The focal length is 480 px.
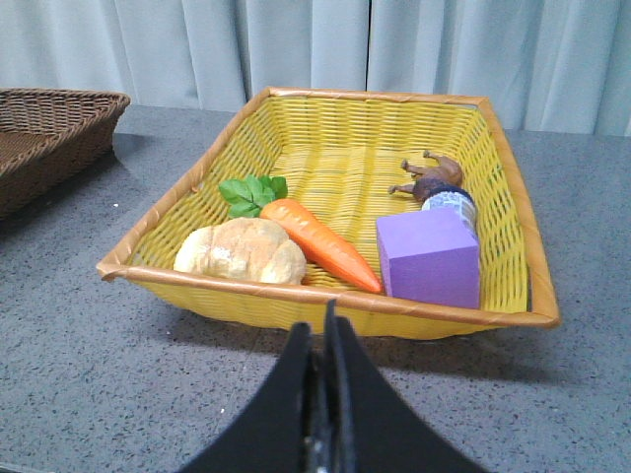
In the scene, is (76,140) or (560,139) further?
(560,139)

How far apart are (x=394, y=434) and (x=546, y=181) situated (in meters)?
0.585

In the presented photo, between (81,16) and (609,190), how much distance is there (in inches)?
31.88

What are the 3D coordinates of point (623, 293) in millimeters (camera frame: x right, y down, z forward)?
(257, 56, 404)

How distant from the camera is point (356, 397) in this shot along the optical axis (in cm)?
7.9

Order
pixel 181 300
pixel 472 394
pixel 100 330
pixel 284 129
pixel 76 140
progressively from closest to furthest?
pixel 472 394 < pixel 181 300 < pixel 100 330 < pixel 76 140 < pixel 284 129

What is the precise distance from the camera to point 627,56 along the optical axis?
66.2 cm

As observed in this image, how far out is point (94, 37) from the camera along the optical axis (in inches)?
31.85

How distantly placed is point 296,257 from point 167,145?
39.3cm

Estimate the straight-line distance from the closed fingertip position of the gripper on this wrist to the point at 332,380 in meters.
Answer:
0.027

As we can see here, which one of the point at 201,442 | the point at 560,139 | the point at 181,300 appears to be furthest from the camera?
the point at 560,139

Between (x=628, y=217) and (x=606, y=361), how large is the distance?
0.234 m

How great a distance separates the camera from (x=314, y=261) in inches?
16.12

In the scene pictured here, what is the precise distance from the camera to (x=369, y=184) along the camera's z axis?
55.1 cm

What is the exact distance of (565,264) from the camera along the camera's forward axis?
0.439 meters

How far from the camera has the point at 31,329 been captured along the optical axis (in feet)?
1.202

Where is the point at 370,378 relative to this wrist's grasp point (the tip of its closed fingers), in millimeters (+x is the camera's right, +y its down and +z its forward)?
(7, -5, -32)

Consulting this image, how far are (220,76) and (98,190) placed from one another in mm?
313

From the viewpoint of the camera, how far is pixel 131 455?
28.0 centimetres

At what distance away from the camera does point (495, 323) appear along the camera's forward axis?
29.2 centimetres

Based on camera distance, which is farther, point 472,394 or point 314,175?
point 314,175

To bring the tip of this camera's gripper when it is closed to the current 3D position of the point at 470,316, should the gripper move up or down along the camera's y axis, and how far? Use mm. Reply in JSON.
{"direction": "down", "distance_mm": 23}

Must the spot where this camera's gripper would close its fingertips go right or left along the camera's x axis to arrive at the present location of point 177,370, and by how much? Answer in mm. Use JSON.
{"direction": "left", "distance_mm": 95}

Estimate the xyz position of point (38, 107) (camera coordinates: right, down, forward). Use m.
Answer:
(-0.378, -0.162, 0.678)

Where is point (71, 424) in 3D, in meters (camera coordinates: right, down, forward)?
(-0.146, 0.121, 0.298)

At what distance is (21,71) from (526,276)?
0.911m

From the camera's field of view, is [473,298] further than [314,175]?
No
